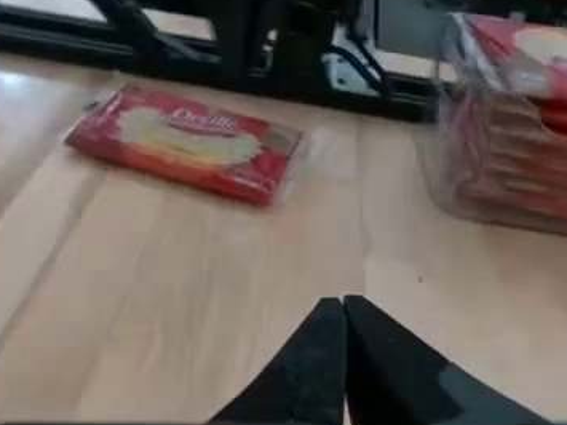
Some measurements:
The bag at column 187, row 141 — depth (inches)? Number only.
15.6

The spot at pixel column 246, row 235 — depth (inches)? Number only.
13.5

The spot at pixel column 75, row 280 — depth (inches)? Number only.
11.5

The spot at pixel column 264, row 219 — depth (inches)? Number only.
14.1

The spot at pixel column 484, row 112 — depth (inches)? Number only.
13.9

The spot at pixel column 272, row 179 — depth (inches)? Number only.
15.0

